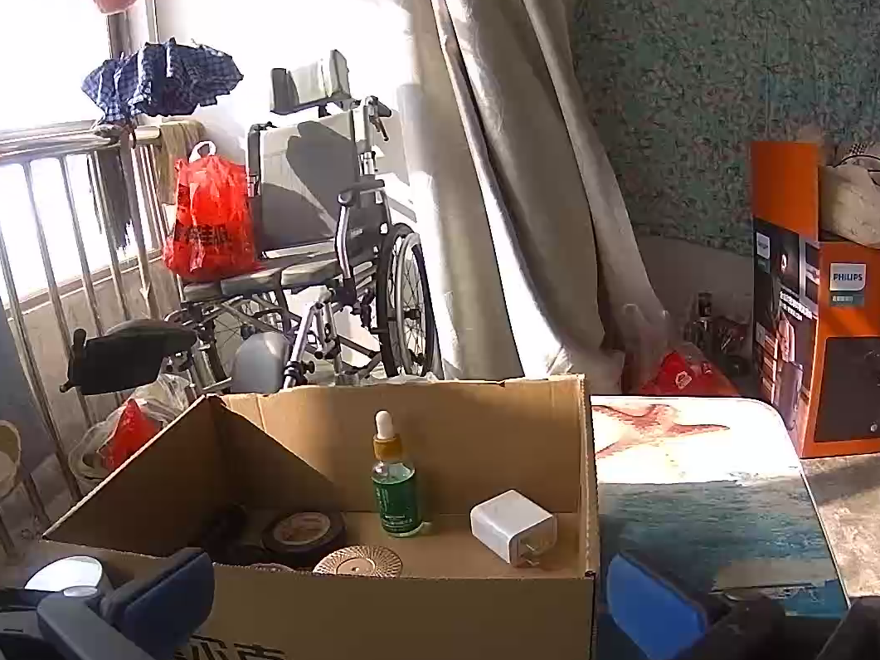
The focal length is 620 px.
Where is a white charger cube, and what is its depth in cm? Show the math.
Location: (512, 525)
Edges: (477, 505), (548, 550)
Apparent size = √((548 − 477)² + (550 − 505)²) = 84 px
True size ≈ 6.2 cm
Distance from the camera = focal length × true size ÷ apparent size = 620 × 6.2 ÷ 84 = 45.8 cm
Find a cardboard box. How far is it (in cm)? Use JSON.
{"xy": [462, 642], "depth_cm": 27.3}
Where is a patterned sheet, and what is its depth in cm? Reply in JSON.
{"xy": [711, 42], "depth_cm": 156.8}
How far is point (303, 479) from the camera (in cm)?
52.6
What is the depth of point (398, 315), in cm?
165.9
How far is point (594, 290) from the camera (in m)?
1.483
